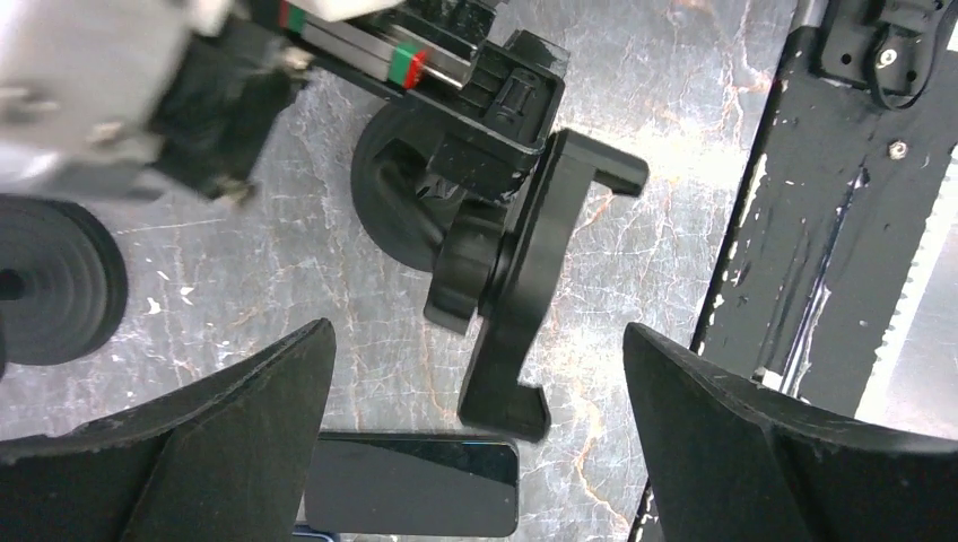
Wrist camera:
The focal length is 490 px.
(1) Sideways adjustment for the phone at pixel (393, 484)? (in cm) Use signs: + is right.
Solution: -6.1
(2) What's the approach-axis offset to the phone at pixel (393, 484) from the fingertips? (in cm)
Solution: 1.9
